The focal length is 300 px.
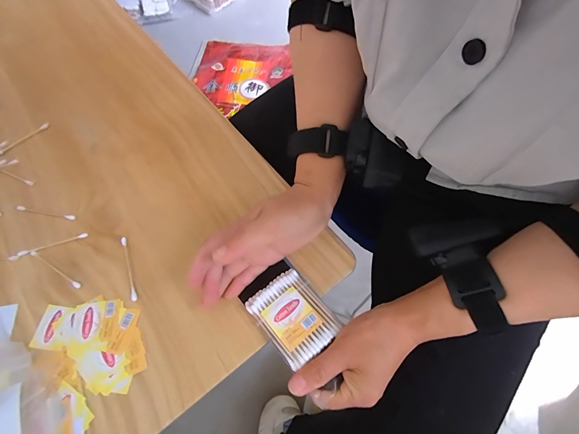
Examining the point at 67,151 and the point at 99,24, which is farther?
the point at 99,24

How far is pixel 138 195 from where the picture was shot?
0.354 metres

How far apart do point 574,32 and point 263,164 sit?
284 mm

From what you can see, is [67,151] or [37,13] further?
[37,13]

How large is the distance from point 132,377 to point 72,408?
5.2 centimetres

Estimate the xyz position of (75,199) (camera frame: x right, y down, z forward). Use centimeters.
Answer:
(-25.0, -2.1, 35.2)

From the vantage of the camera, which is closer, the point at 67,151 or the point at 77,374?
the point at 77,374

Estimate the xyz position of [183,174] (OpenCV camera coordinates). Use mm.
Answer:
(-129, -52, 367)

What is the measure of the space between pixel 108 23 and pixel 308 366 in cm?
62.0

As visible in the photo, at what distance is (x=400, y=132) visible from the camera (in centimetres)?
20.9

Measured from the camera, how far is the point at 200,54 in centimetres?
125.9

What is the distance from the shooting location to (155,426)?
0.253 m

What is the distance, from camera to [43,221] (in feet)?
1.122

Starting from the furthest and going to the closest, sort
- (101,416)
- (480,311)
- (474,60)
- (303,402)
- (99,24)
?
(303,402) > (99,24) > (101,416) > (480,311) > (474,60)

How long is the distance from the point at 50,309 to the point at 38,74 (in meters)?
0.388

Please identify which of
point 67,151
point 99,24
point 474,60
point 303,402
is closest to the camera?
point 474,60

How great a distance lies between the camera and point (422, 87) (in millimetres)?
190

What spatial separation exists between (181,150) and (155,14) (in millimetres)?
1322

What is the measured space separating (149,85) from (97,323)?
32.9 cm

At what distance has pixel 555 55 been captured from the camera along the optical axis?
129 millimetres

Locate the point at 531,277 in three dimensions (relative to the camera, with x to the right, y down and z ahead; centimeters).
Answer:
(17.1, 4.3, 21.3)

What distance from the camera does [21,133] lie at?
40.2 centimetres

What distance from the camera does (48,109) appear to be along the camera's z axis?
42.5 cm
